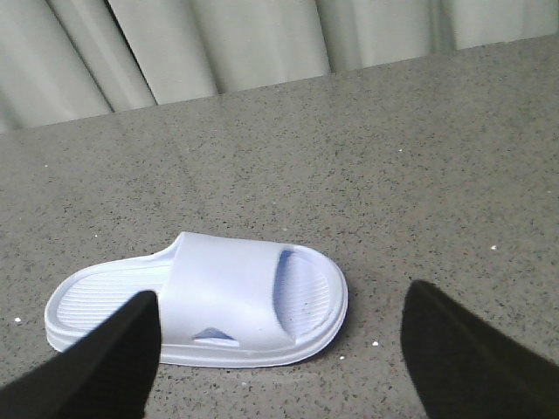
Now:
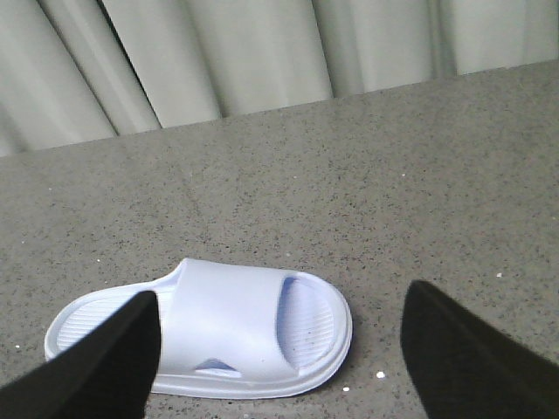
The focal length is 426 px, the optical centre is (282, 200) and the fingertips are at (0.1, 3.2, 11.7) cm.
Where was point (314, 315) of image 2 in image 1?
[310, 287]
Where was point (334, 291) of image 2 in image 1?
[331, 264]
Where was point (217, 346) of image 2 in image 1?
[215, 316]
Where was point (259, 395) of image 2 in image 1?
[257, 364]
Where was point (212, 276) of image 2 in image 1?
[210, 248]
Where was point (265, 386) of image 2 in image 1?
[263, 354]
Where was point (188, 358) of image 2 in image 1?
[186, 327]
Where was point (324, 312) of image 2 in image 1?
[320, 283]
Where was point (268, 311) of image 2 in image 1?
[265, 283]
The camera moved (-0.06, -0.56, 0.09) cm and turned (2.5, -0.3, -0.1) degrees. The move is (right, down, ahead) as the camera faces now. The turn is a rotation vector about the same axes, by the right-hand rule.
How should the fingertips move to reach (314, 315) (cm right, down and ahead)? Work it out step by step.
Match in image 1: (310, 287)
Lens distortion: small
Without the rotation = (310, 287) rotated by (-2.5, 0.3, 0.1) degrees = (312, 307)
Parallax in y = 307 − 315 = -8 px, too small to triangulate
Depth by eye ≈ 30.5 cm
Right of the camera = (x − centre x) × depth / focal length = (314 − 282) × 30.5 / 426 = 2.3 cm
Down from the camera = (y − centre y) × depth / focal length = (315 − 200) × 30.5 / 426 = 8.2 cm
Offset = (right, down, depth) − fingertips = (2.3, 8.2, 30.5) − (0.1, 3.2, 11.7) = (2.2, 5.0, 18.8) cm
Between the fingers? no
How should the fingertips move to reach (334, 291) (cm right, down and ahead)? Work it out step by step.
Match in image 1: (331, 264)
Lens distortion: small
Without the rotation = (331, 264) rotated by (-2.5, 0.3, 0.1) degrees = (334, 283)
Parallax in y = 283 − 291 = -8 px, too small to triangulate
Depth by eye ≈ 31.1 cm
Right of the camera = (x − centre x) × depth / focal length = (334 − 282) × 31.1 / 426 = 3.8 cm
Down from the camera = (y − centre y) × depth / focal length = (291 − 200) × 31.1 / 426 = 6.6 cm
Offset = (right, down, depth) − fingertips = (3.8, 6.6, 31.1) − (0.1, 3.2, 11.7) = (3.7, 3.4, 19.4) cm
Between the fingers? no
